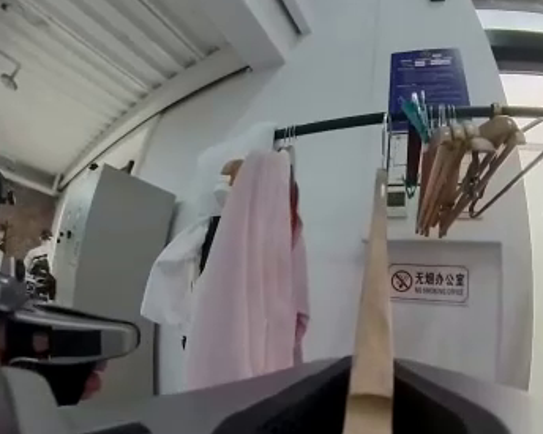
(1) Which is closer to the camera if you compare the surface at x=344, y=256 and the coat rack rail located at x=330, y=127?
Solution: The coat rack rail located at x=330, y=127, by the look of it.
(2) Give the depth of the surface at x=360, y=163 relative to the camera. Round it.
Solution: Close to 81 centimeters.
(3) Give me the range from the camera to the surface at x=250, y=78. Round it.
Solution: Roughly 155 centimeters.
(4) Guess how far the surface at x=521, y=330 is from the lens. Round it.
Solution: 34 centimeters.
(5) What's the camera depth reading for the surface at x=453, y=82? Round it.
Solution: Around 67 centimeters.
(6) Which one is closer up, the surface at x=368, y=89 or the surface at x=325, y=81?
Solution: The surface at x=368, y=89 is closest.
(7) So how far is the coat rack rail located at x=330, y=127 from the surface at x=521, y=330? Round it.
Solution: Roughly 73 centimeters in a straight line.
(8) how far apart the surface at x=453, y=82 and the surface at x=250, y=78
Round it.
Solution: Just about 126 centimeters.
